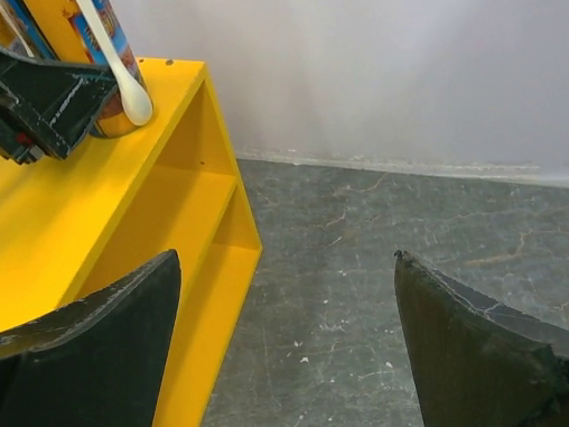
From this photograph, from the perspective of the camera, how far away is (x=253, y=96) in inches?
28.06

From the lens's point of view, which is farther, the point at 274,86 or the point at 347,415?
the point at 274,86

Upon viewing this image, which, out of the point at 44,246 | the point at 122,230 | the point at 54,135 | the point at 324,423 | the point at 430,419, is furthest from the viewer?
the point at 324,423

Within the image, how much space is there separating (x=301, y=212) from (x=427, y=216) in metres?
0.204

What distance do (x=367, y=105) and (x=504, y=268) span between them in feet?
1.037

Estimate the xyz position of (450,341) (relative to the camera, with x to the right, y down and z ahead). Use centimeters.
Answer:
(3.7, 2.9, 9.7)

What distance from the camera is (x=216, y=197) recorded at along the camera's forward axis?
0.528m

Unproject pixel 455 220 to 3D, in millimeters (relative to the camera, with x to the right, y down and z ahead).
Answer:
(272, 11, 690)

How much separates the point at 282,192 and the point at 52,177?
0.452m

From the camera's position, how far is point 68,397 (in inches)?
2.93

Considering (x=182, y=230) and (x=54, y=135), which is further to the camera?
(x=182, y=230)

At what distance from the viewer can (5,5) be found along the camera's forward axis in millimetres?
285

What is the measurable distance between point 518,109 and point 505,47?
10.9 centimetres

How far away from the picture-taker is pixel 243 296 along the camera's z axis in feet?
2.117

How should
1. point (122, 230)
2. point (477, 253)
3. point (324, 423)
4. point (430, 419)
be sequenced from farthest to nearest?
point (477, 253), point (324, 423), point (122, 230), point (430, 419)

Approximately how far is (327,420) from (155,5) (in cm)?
60.9

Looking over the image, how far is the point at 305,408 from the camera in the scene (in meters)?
0.551

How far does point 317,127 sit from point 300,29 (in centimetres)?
17.5

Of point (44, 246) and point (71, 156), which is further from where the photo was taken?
point (71, 156)

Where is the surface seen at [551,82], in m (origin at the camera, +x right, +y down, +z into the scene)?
(0.364, -0.179, 0.586)

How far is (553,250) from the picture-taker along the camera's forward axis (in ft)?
2.091

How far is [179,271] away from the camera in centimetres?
14.9

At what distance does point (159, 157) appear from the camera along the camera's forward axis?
0.550 metres
